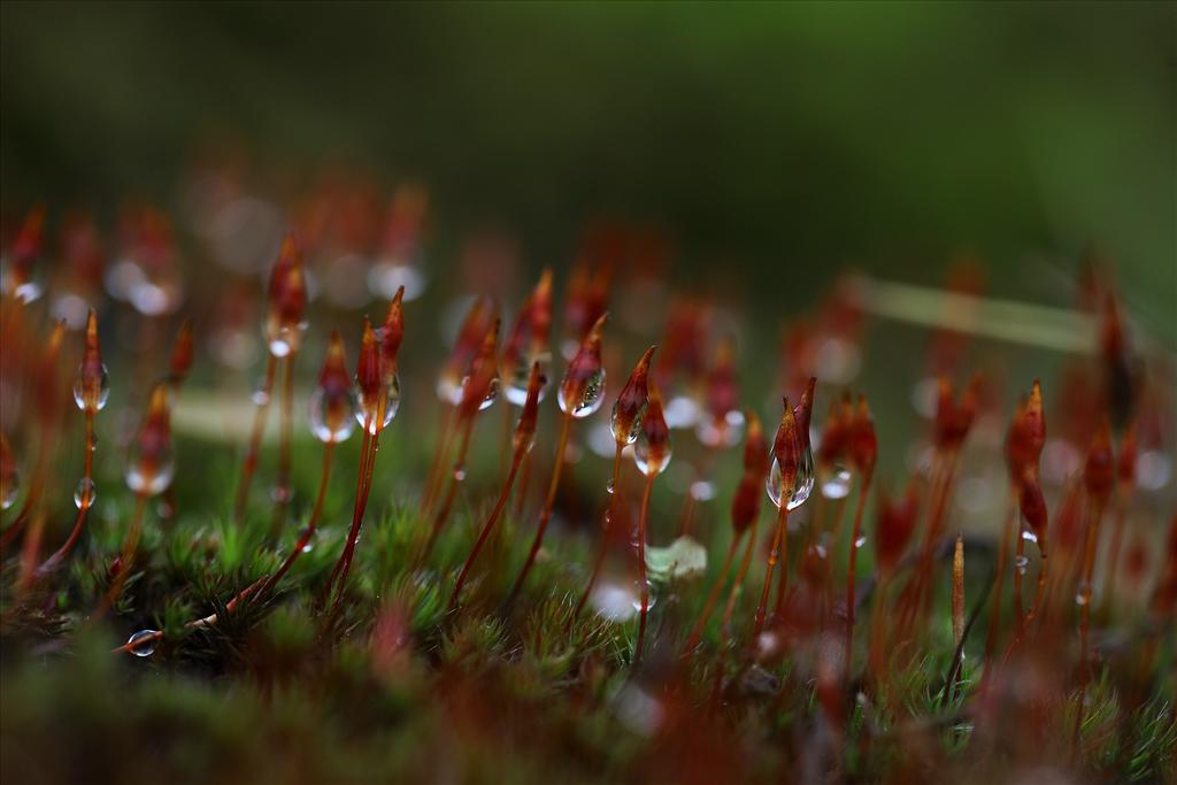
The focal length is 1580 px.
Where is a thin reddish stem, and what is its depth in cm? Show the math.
Location: (851, 575)
Edge pixels: (846, 683), (868, 471)
Size in the image = √((868 − 846)² + (683 − 471)²) = 213 px
Real size ≈ 1.0 cm
Distance from the camera = focal length × real size ÷ size in the image = 1580 × 1.0 ÷ 213 = 7.4 cm
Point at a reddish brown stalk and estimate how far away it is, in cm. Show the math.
Location: (518, 453)
Edge pixels: (454, 608), (539, 366)
Size in the image = √((539 − 454)² + (608 − 366)²) = 256 px
Real size ≈ 1.2 cm
Distance from the camera = focal length × real size ÷ size in the image = 1580 × 1.2 ÷ 256 = 7.4 cm
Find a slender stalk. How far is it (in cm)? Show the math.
Location: (1085, 607)
Edge pixels: (1076, 744), (1094, 499)
Size in the image = √((1094 − 1076)² + (744 − 499)²) = 246 px
Real size ≈ 1.2 cm
Distance from the camera = focal length × real size ÷ size in the image = 1580 × 1.2 ÷ 246 = 7.7 cm
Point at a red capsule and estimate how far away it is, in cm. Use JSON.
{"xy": [286, 300], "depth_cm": 8.0}
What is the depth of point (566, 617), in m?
0.074
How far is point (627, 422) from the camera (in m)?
0.072
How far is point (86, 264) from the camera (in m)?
0.097
